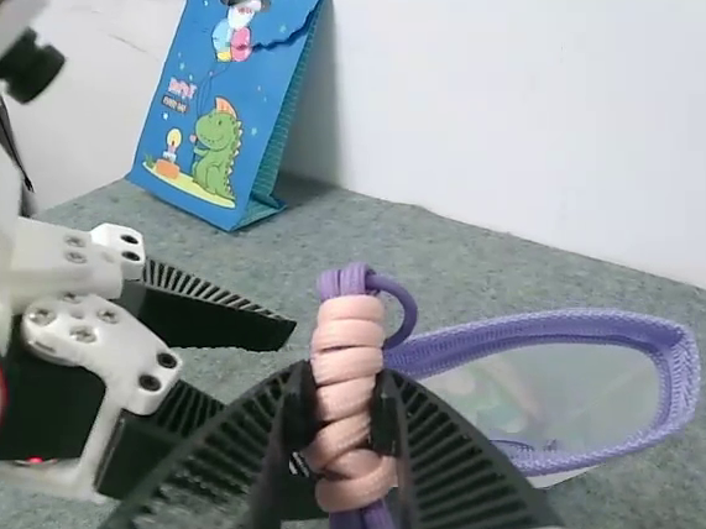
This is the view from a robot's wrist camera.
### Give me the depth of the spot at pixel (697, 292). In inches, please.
18.2

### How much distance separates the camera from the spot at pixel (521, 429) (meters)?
0.337

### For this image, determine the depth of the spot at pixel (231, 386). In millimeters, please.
414

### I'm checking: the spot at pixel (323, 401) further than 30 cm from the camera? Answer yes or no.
No.

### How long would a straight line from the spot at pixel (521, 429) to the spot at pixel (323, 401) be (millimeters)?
247

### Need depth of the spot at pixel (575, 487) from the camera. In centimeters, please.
32.3

